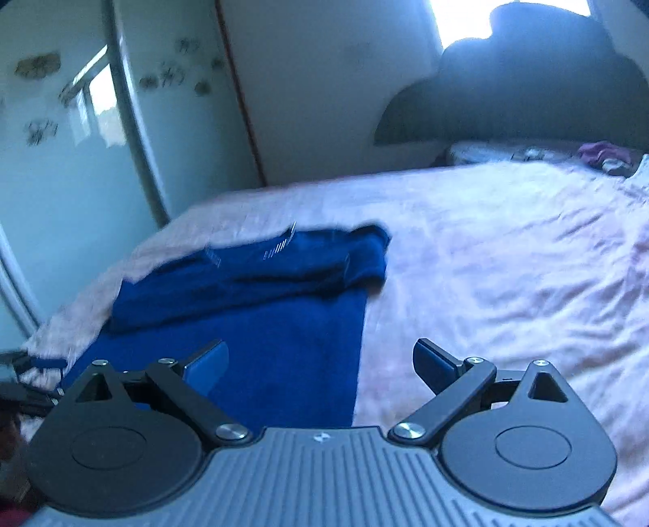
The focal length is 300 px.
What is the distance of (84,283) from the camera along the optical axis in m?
0.85

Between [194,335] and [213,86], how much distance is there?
5.231 ft

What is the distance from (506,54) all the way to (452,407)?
5.660ft

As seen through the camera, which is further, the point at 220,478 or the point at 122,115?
the point at 122,115

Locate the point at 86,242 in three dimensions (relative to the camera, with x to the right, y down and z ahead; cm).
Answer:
(-85.3, -10.6, 85.6)

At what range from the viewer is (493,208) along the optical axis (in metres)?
0.48

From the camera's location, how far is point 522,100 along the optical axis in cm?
111.5

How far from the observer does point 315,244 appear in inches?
19.56

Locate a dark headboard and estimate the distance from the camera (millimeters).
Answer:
(527, 101), 1104 millimeters

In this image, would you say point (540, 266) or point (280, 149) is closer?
point (540, 266)

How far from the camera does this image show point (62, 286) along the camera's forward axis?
76.3cm

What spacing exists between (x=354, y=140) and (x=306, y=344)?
59.64 inches

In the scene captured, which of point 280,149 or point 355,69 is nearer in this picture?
point 355,69

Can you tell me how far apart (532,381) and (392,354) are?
0.20 meters

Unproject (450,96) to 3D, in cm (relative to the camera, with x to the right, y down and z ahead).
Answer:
(65.2, -88.8, 125.8)

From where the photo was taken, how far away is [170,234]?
78.0 cm

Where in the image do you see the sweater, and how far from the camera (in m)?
(264,324), 0.335 m

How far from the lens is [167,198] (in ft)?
3.86

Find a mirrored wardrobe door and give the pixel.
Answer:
[61, 162]

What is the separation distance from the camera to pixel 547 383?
0.07 m

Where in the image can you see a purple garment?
(600, 154)
